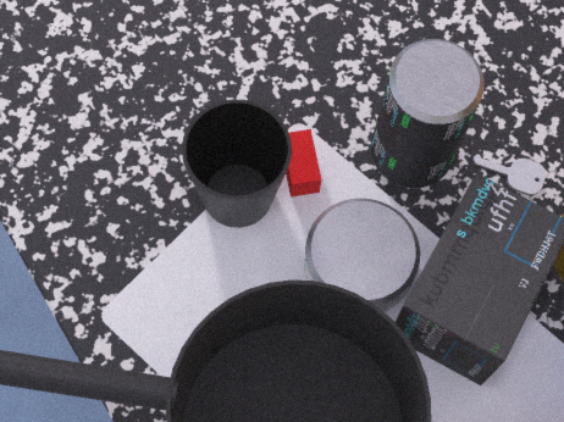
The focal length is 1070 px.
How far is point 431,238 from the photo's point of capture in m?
0.827

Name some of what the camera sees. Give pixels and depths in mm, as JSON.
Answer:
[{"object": "pot", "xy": [260, 407], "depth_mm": 770}, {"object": "key", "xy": [518, 173], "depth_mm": 845}, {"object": "box", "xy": [482, 279], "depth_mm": 733}, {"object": "cup", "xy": [237, 160], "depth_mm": 834}]

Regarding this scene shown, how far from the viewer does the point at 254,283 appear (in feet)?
2.653

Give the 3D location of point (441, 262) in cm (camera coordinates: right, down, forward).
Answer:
(11.0, 3.6, 73.6)

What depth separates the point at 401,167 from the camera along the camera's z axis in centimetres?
80.8

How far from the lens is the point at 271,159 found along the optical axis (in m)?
0.805

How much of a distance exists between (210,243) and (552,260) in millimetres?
254

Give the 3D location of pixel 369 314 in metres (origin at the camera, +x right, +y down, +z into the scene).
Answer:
(0.059, 0.069, 0.719)

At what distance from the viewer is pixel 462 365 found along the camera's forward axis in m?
0.766

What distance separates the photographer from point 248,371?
0.780 m

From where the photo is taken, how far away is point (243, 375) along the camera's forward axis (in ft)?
2.555

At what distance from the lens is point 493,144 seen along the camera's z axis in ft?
2.815
